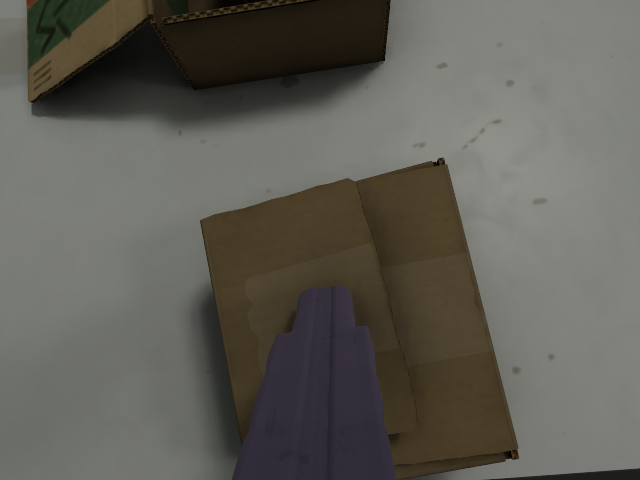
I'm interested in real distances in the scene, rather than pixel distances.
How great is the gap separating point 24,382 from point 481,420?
0.29 meters

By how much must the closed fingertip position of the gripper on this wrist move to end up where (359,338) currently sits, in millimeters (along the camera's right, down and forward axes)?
(9, -1, -57)

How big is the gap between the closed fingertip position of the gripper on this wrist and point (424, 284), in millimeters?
51

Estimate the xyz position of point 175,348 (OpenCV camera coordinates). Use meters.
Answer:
(-0.094, 0.071, 0.316)

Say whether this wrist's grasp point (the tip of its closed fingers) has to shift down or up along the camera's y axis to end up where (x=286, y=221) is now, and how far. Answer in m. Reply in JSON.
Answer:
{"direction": "up", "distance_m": 0.040}

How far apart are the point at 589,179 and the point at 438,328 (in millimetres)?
176

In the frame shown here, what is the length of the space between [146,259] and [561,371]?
0.28m

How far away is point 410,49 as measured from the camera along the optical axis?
1.144 ft

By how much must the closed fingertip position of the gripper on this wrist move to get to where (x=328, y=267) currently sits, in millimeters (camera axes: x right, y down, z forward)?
(1, -19, 10)

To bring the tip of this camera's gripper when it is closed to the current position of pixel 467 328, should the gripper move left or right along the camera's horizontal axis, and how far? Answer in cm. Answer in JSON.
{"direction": "right", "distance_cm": 6.4}

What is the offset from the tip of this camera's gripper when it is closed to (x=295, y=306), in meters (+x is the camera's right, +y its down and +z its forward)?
(-0.014, -0.002, 0.011)

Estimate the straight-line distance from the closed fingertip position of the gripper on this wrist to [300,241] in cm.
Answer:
3.7

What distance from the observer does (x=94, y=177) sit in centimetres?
34.6

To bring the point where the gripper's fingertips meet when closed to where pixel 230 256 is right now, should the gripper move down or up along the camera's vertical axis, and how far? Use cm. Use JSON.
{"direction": "up", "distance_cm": 2.4}

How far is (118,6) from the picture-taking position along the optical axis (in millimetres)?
297

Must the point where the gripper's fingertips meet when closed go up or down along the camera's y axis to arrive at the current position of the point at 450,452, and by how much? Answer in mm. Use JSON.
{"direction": "down", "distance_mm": 61}

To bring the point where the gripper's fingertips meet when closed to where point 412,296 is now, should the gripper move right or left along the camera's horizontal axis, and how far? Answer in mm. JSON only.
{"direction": "right", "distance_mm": 40}

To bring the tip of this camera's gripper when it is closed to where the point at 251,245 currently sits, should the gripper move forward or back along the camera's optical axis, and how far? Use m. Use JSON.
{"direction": "forward", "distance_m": 0.022}

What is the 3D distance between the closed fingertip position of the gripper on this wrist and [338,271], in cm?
2.0

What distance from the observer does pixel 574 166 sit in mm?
321
